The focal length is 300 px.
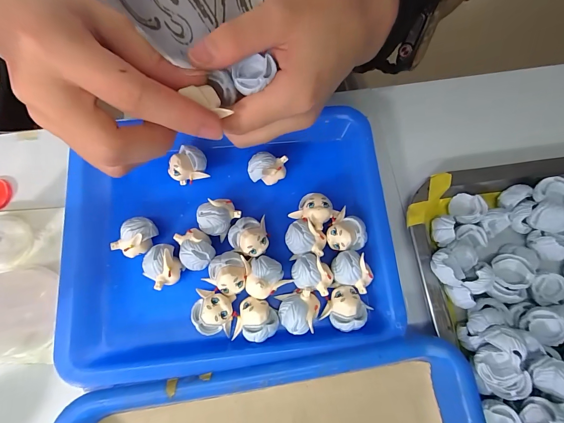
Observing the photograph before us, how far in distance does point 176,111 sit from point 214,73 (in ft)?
0.129

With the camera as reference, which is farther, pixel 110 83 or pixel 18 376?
pixel 18 376

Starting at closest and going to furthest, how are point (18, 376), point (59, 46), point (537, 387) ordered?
point (59, 46) → point (537, 387) → point (18, 376)

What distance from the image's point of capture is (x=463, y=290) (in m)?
0.200

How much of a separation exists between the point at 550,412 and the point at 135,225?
27.1cm

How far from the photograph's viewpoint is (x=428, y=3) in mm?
191

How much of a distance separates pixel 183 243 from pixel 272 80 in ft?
0.388

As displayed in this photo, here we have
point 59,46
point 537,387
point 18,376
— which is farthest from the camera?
point 18,376

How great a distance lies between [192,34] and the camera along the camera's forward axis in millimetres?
219

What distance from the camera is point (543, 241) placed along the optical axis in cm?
21.3

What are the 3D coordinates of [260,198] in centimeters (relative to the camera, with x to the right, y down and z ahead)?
(-1.6, -1.0, 22.6)

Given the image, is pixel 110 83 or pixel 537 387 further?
pixel 537 387

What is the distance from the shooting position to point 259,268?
0.195 metres

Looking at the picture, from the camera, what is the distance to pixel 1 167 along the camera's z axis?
0.233m

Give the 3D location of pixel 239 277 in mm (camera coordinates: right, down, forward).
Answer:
(-28, 44, 197)

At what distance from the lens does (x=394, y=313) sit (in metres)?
0.192

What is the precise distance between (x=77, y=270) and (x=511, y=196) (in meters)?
0.310

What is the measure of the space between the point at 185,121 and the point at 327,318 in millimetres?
153

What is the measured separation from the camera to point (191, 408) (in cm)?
19.4

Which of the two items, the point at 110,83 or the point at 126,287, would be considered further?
the point at 126,287

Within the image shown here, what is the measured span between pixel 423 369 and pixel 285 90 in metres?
0.197

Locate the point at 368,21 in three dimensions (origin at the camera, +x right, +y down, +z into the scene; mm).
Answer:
(50, -110, 172)

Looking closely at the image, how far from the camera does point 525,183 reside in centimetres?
22.3
